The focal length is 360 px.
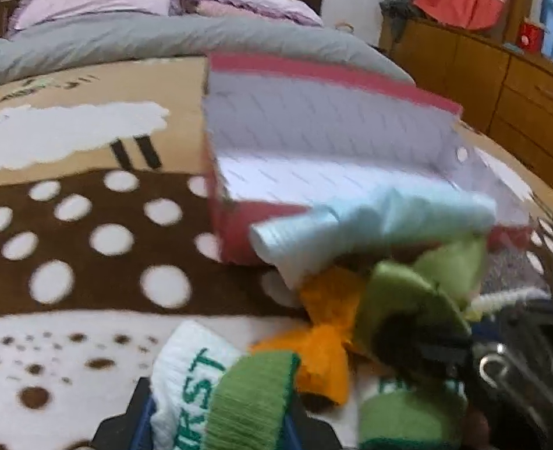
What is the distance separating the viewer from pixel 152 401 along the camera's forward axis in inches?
3.57

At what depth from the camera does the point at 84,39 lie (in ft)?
2.605

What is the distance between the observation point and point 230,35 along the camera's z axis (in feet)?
2.986

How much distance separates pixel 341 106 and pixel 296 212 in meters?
0.189

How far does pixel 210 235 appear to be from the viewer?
22.8 centimetres

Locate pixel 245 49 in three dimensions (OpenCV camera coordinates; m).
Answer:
(-0.066, -0.502, 0.929)

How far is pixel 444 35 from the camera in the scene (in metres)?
1.666

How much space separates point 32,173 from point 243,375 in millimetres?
286

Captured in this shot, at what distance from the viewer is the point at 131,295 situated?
0.172m

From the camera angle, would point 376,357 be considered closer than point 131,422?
No

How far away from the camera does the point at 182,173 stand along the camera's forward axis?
0.287 metres

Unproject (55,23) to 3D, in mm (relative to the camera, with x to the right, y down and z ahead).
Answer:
(-807, -871, 1066)

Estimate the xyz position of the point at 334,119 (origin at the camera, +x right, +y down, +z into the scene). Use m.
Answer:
(0.060, -0.106, 0.345)

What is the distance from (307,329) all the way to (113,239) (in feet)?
0.420

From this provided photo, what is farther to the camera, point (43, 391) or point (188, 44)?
point (188, 44)

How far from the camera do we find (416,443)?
11.3cm

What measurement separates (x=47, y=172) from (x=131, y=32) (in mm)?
774

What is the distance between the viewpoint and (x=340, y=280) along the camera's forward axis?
0.564 ft

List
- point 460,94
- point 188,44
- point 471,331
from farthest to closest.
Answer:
point 460,94
point 188,44
point 471,331

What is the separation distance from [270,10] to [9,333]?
168.5cm

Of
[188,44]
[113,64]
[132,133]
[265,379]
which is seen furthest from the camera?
[188,44]

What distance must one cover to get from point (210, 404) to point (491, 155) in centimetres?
72.1

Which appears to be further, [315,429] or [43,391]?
[43,391]
